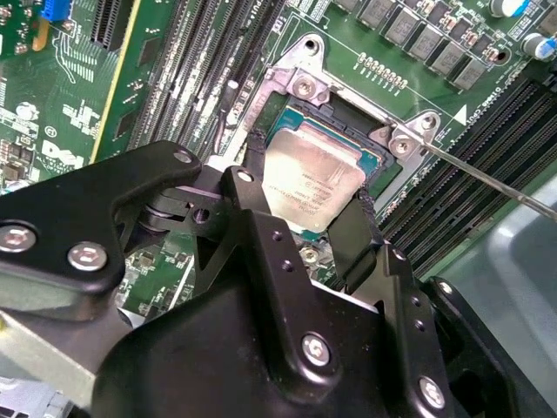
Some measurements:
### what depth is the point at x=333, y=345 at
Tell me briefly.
Depth: 64 millimeters.

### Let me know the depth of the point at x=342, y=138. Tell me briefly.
Somewhere near 141 millimeters.

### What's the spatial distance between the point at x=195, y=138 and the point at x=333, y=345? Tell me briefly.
approx 110 millimeters

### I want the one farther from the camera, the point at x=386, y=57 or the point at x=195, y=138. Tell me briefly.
The point at x=195, y=138.

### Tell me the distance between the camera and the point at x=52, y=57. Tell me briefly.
Looks like 135 millimeters.

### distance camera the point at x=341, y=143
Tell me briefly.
Roughly 141 millimeters.

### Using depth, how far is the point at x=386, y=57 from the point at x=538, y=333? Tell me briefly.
It comes to 119 millimeters.

